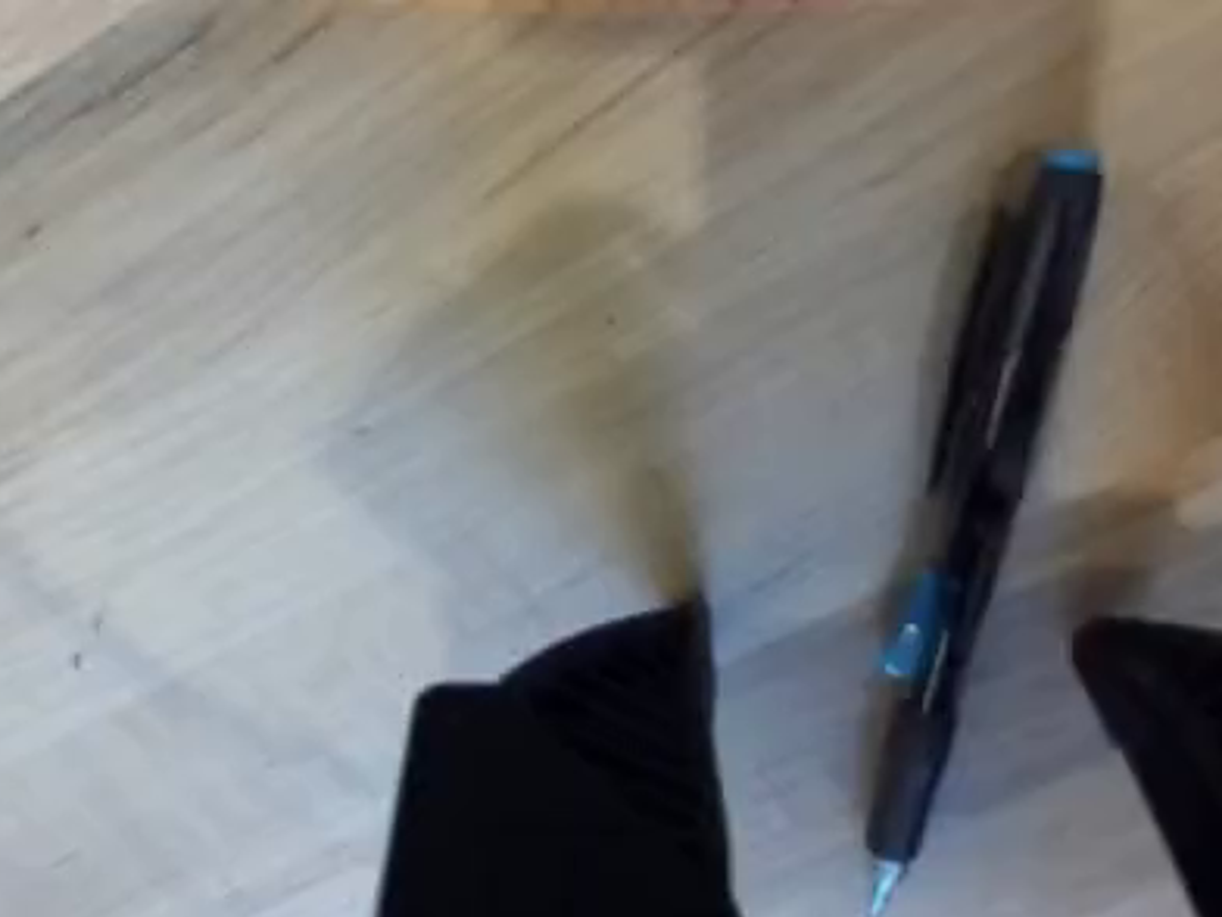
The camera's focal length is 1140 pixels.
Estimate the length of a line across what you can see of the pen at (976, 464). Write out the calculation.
True size ≈ 12.8 cm
Opposite edges: (868, 846), (1067, 150)
Size in the image = √((1067 - 868)² + (846 - 150)²) = 724 px
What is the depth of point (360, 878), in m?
0.231
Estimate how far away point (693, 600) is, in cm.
20.5
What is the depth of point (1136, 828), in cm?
22.7
